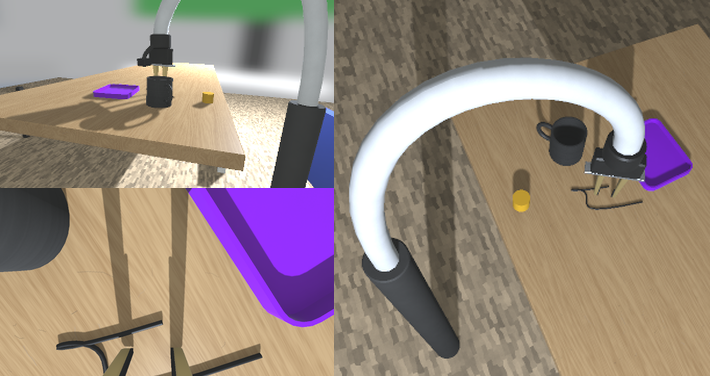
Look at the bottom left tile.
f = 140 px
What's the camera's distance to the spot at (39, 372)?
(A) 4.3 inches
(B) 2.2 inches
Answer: (A)
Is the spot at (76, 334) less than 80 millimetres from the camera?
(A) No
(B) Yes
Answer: (A)
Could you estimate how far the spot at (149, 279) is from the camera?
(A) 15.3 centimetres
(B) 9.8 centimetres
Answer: (B)
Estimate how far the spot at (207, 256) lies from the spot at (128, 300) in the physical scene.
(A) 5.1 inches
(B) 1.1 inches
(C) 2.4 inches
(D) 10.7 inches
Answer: (C)
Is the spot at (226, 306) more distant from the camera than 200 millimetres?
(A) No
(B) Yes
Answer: (A)
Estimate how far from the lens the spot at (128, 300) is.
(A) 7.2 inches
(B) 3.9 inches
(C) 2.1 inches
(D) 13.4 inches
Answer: (B)
